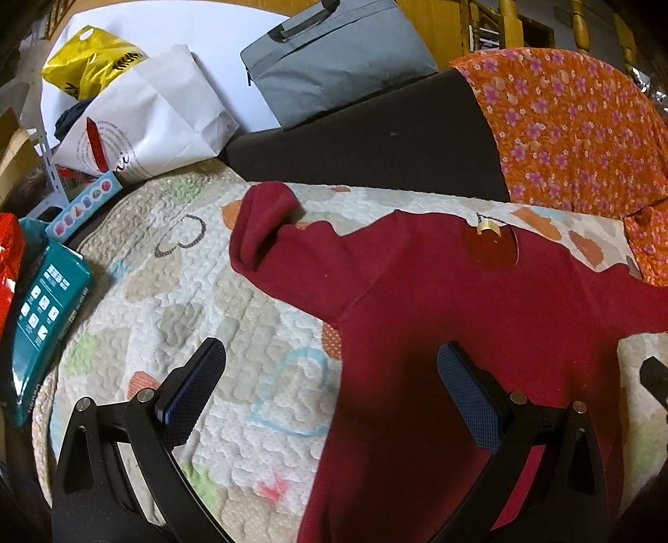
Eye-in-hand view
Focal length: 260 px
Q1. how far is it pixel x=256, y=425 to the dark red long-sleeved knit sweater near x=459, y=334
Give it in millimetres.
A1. 218 mm

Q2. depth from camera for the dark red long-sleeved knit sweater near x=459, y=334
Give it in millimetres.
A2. 234 mm

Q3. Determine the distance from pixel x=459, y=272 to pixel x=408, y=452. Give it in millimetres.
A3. 211 mm

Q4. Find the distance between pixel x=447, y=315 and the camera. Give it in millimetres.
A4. 250 mm

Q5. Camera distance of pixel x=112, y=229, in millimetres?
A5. 373 mm

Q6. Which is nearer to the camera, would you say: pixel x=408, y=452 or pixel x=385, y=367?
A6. pixel x=408, y=452

